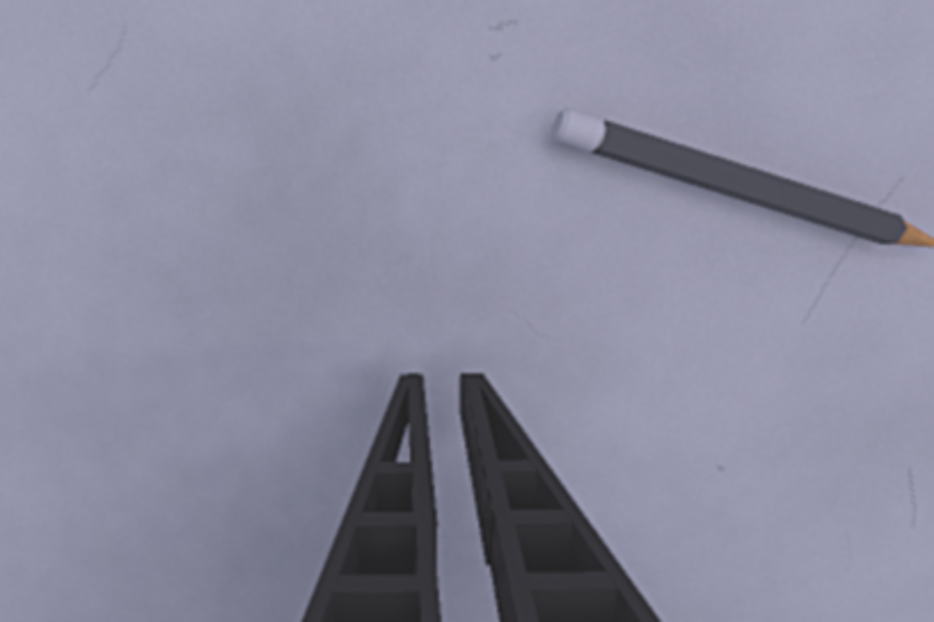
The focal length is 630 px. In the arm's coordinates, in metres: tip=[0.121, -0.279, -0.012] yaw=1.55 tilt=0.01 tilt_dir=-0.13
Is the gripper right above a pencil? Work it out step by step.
Pencil: at (735, 179)
Where the gripper would land: (434, 339)
Error right in the picture ≈ 0.060 m
Error up in the picture ≈ 0.040 m
Picture right, in the arm's axes = (cos(yaw), sin(yaw)) = (cos(1.55), sin(1.55)) = (0.021, 1.000)
Picture up, in the arm's axes = (-sin(yaw), cos(yaw)) = (-1.000, 0.021)
Move = error right × picture right + error up × picture up = 0.060 × (0.021, 1.000) + 0.040 × (-1.000, 0.021) = (-0.039, 0.061) m
Target = tip + move = (0.121, -0.279) + (-0.039, 0.061) = (0.082, -0.218) m
Length of the move = √((-0.039)² + 0.061²) = 0.072 m
Lined up (within 0.02 m)? 0.072 ≥ 0.02, so no
